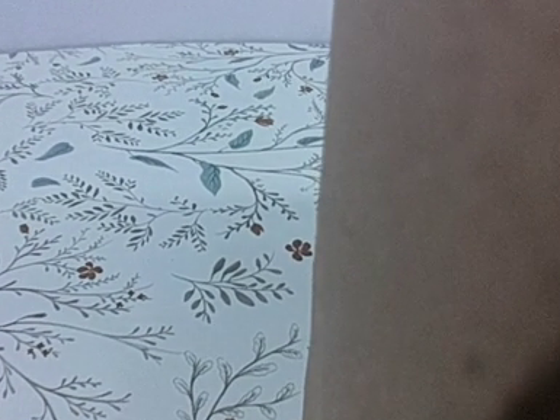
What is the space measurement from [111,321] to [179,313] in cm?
3.8

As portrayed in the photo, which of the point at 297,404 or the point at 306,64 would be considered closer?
the point at 297,404

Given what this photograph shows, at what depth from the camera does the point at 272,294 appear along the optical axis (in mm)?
276

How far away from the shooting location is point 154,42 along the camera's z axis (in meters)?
0.53

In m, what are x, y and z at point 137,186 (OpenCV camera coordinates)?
(-0.100, -0.016, 0.339)

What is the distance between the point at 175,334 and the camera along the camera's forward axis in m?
0.25

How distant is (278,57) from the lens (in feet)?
1.69

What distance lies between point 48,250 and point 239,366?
142mm

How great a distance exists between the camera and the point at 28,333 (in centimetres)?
24.1

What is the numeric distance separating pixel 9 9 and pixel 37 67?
8.6cm

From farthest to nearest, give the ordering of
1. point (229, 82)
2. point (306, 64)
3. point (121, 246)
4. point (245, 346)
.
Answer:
point (306, 64), point (229, 82), point (121, 246), point (245, 346)

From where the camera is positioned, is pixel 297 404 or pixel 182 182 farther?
pixel 182 182

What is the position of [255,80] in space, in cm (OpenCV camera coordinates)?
(-2.5, -12.6, 47.2)

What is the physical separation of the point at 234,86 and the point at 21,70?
237 millimetres

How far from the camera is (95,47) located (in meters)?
0.52

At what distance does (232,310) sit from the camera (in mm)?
267

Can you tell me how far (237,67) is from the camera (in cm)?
48.9

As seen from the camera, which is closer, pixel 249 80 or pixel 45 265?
pixel 45 265

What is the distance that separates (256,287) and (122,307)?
0.08 meters

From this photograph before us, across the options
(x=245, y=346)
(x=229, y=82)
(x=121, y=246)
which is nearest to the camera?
(x=245, y=346)

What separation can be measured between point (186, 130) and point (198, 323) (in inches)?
7.48

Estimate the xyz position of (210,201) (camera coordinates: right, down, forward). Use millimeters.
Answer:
(-47, -6, 333)

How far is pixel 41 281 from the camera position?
26.9 cm
